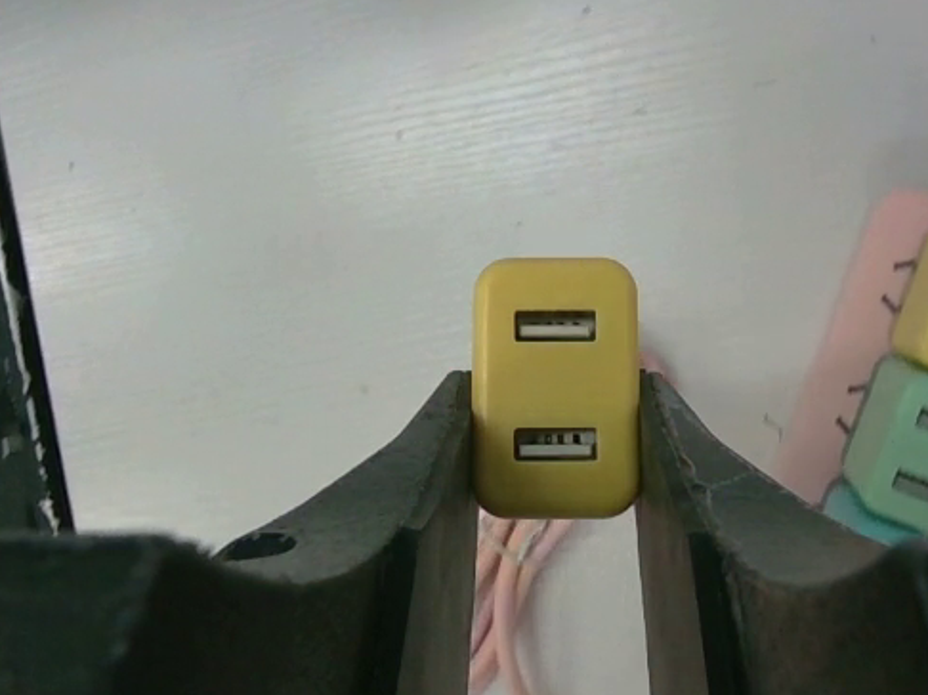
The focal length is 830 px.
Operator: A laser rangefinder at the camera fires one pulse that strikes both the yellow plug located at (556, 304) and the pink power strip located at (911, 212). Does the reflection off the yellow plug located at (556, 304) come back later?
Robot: No
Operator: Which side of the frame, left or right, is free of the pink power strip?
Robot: Left
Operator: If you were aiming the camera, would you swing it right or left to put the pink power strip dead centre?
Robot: Right
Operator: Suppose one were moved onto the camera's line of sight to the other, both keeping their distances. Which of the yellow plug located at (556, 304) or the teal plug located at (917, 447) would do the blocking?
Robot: The yellow plug
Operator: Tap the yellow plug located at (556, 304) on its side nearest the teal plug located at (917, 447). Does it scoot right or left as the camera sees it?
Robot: Left
